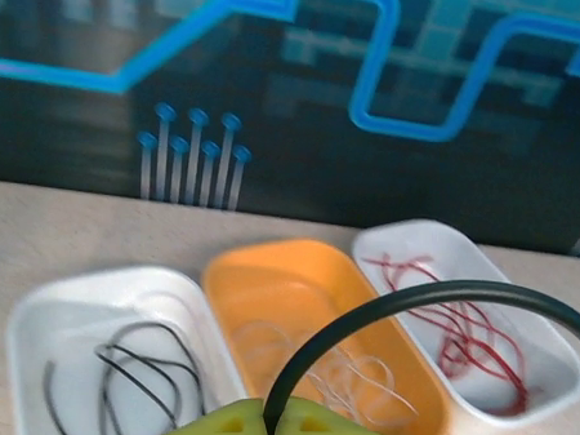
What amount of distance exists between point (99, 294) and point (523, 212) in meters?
0.55

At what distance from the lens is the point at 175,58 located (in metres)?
0.52

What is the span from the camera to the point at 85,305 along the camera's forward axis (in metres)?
0.45

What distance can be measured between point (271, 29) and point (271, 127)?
0.11 m

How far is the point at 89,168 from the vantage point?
0.59 metres

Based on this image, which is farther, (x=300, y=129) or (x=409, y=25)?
(x=300, y=129)

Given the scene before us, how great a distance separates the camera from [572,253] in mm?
743

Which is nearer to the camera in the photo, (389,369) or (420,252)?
(389,369)

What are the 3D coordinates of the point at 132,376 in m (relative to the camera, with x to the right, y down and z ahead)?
(-0.143, 0.143, 0.439)

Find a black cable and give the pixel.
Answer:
(456, 293)

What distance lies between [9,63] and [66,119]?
0.252ft

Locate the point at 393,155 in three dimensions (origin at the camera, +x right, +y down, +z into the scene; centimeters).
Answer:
(12.4, -7.4, 61.5)

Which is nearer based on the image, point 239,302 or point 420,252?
point 239,302

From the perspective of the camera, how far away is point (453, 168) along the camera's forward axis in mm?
632

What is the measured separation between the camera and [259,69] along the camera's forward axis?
534 millimetres

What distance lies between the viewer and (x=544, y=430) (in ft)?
1.65

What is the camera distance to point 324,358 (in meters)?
0.50

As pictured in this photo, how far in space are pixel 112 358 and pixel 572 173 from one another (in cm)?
58.7
